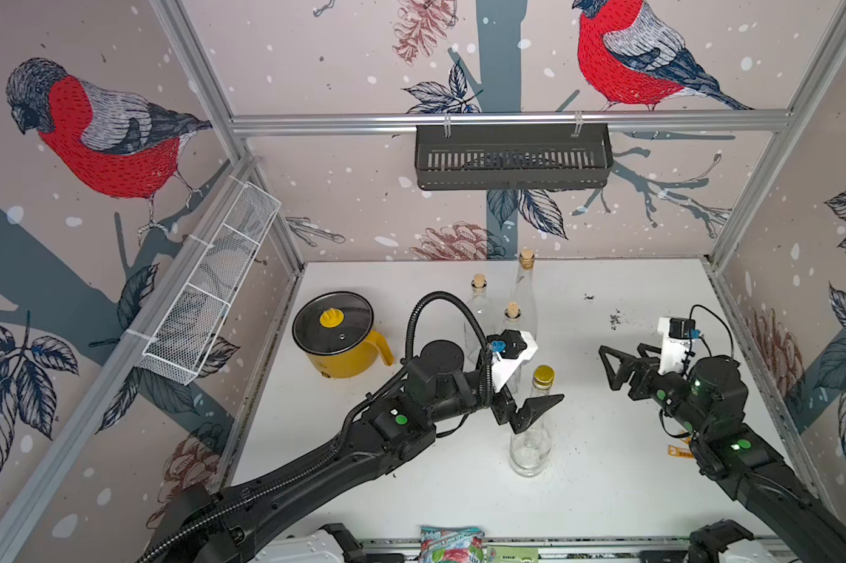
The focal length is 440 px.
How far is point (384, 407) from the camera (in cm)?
57.9
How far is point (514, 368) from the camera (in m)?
0.60
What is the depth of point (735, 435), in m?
0.61
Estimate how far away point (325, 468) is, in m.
0.49
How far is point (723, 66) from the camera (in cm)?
88.1
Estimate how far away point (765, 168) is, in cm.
102.2
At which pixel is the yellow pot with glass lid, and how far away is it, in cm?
(337, 339), 92.1 cm
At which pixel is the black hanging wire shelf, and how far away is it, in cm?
(445, 161), 94.9 cm
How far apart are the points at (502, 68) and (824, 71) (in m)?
0.62
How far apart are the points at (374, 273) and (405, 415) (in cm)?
71.1
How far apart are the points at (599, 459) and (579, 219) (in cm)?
61.4
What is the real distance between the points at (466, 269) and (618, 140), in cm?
51.7
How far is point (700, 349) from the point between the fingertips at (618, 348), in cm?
15.0
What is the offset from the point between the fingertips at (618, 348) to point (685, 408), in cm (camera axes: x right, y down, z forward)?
5.6, 7.3, -14.1
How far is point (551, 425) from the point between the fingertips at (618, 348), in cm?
18.9
